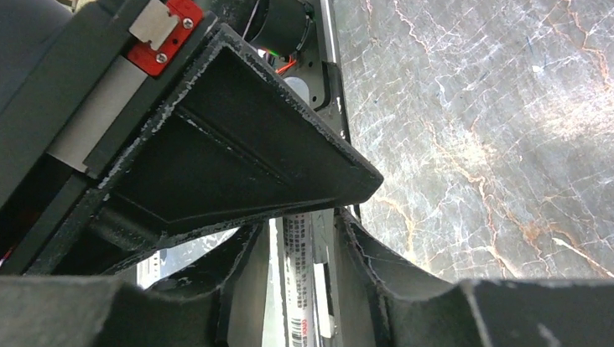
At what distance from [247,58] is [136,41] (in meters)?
0.027

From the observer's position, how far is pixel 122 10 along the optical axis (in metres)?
0.075

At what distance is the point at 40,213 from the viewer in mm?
87

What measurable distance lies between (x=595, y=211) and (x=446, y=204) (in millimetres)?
90

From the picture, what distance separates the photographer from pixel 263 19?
0.358 m

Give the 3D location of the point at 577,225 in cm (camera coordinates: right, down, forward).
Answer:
(16.0, 3.1, 21.2)

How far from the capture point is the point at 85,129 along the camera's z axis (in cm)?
8.2

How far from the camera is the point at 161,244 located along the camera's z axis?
0.347ft

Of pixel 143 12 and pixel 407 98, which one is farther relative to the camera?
pixel 407 98

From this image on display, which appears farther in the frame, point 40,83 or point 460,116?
point 460,116

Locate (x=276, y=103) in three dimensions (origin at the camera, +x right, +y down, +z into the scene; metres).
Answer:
(-0.009, -0.020, 0.106)

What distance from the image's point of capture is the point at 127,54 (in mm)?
81

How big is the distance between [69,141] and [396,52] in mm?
287

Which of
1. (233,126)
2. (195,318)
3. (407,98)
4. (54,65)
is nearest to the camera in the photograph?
(195,318)

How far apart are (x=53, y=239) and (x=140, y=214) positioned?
2.1cm

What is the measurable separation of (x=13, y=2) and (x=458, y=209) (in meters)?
0.264

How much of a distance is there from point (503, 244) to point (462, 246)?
0.092 feet

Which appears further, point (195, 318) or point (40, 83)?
point (40, 83)

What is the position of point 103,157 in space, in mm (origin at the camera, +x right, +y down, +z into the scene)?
(-48, -4, 86)

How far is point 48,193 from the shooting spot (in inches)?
3.39

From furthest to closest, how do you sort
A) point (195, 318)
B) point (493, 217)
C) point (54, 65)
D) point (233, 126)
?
1. point (493, 217)
2. point (233, 126)
3. point (54, 65)
4. point (195, 318)

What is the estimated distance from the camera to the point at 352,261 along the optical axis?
93mm

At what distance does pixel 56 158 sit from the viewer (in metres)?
0.082
